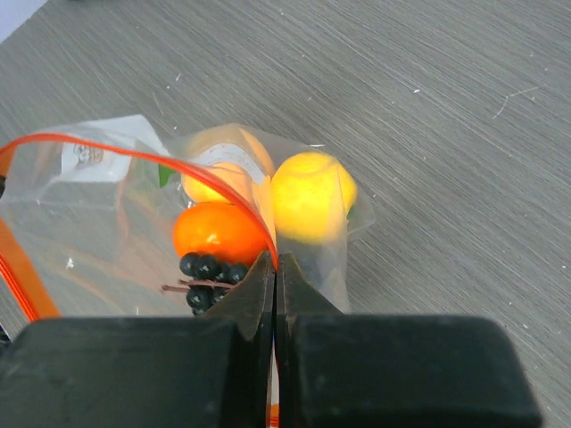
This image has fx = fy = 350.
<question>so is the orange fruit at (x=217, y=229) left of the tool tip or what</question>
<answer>yes</answer>
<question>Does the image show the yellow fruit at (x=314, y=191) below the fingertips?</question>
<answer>No.</answer>
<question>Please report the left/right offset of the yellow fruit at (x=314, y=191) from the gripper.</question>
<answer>Looks like 0.031 meters to the right.</answer>
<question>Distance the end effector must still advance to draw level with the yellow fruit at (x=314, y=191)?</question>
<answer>Estimated 0.128 meters.</answer>
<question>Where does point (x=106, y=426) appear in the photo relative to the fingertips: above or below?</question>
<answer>In the photo, point (x=106, y=426) is below the fingertips.</answer>
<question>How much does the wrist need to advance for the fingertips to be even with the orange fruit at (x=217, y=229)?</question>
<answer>0.074 meters forward.</answer>
